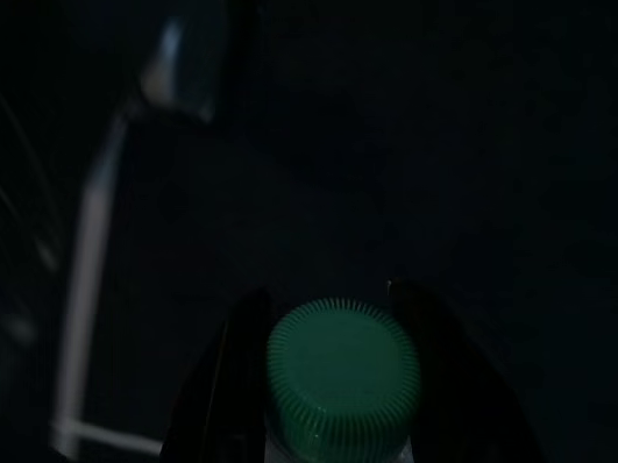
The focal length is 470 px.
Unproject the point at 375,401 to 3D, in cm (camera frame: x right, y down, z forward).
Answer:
(1.1, 2.7, 7.4)

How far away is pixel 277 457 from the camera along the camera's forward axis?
0.267 ft

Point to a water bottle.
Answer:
[345, 382]

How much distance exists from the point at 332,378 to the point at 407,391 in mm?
13

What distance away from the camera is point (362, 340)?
0.267ft

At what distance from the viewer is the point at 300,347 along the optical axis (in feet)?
0.262

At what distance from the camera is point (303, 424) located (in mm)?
73

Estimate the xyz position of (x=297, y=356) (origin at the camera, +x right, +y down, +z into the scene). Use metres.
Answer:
(-0.002, 0.021, 0.079)

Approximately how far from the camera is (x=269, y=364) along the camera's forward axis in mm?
79

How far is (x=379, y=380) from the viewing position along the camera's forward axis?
77mm

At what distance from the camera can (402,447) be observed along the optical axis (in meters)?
0.079

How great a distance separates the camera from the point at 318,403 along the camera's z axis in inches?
2.87
